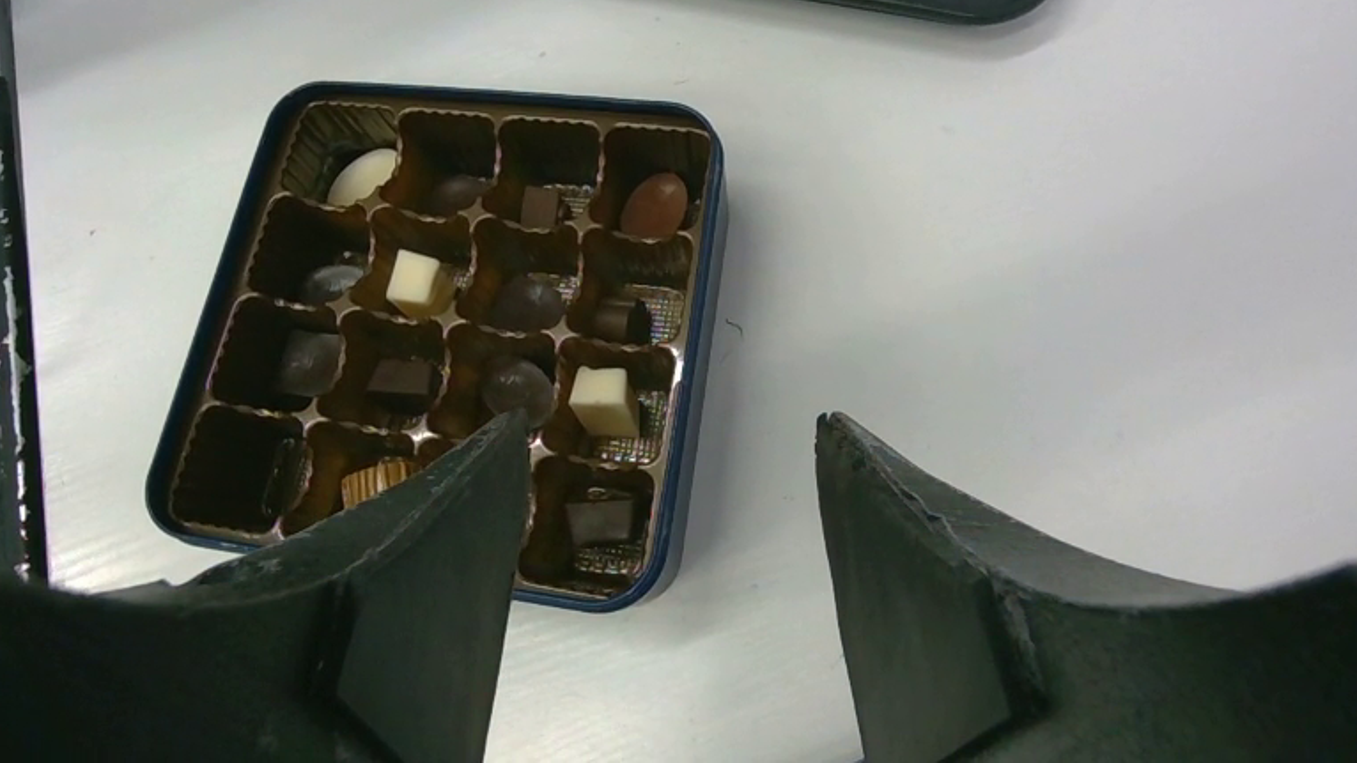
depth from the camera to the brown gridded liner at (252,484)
11.5 in
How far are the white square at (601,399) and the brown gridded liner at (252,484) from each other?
5.5 in
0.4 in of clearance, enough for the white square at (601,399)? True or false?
false
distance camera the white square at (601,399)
10.8 in
